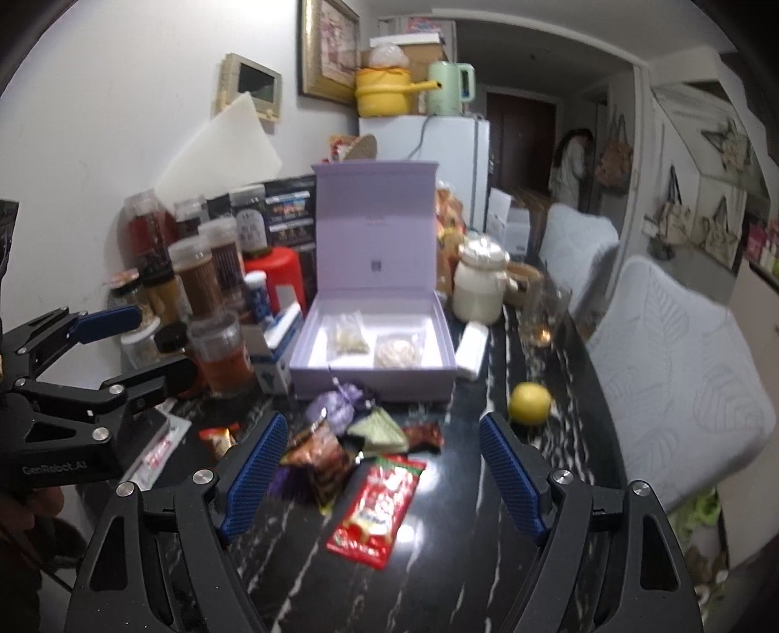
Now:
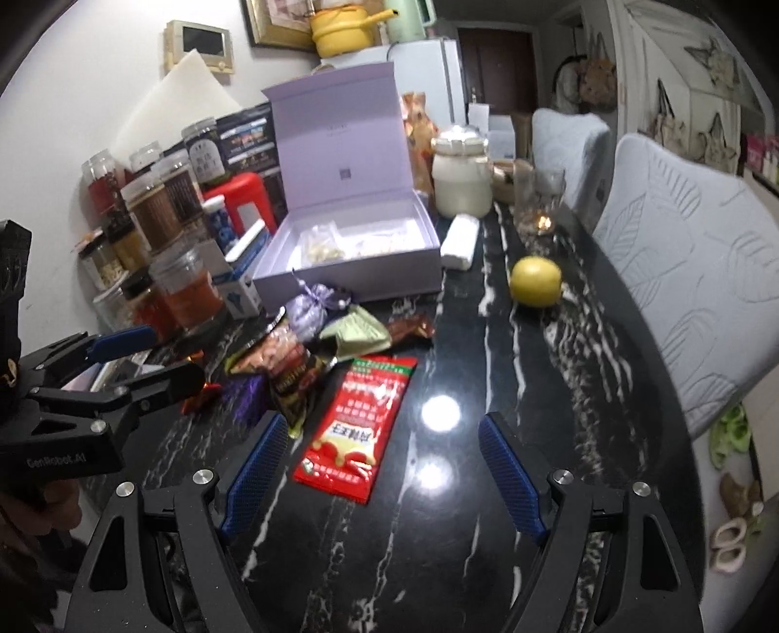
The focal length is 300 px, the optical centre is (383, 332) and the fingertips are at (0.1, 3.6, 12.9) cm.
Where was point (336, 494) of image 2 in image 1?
[359, 561]
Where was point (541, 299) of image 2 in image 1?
[531, 420]
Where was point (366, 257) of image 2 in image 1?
[393, 368]
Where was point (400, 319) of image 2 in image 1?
[415, 424]
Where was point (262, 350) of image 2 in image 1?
[309, 449]
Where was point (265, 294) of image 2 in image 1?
[298, 380]
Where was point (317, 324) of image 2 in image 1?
[347, 422]
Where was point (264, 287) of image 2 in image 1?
[299, 375]
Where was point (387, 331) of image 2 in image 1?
[405, 437]
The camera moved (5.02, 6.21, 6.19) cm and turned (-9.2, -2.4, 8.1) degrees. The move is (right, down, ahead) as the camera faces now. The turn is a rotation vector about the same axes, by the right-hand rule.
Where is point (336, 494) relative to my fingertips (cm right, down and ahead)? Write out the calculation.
Match in image 1: (359, 561)
Lens distortion: too large to triangulate
Depth by eye ≈ 19.4 cm
Right of the camera ≈ -3.4 cm
Down from the camera ≈ 11.8 cm
From the fingertips = (right, down, depth) − fingertips = (-3.4, 11.8, 19.4) − (0.1, 3.6, 12.9) = (-3.5, 8.2, 6.5) cm
Would the fingertips close on that exact spot? no
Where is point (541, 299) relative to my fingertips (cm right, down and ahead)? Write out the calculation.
Match in image 1: (531, 420)
Lens distortion: too large to triangulate
Depth by eye ≈ 27.4 cm
Right of the camera ≈ 16.0 cm
Down from the camera ≈ -3.3 cm
From the fingertips = (right, down, depth) − fingertips = (16.0, -3.3, 27.4) − (0.1, 3.6, 12.9) = (15.9, -6.9, 14.5) cm
Would the fingertips close on that exact spot? no
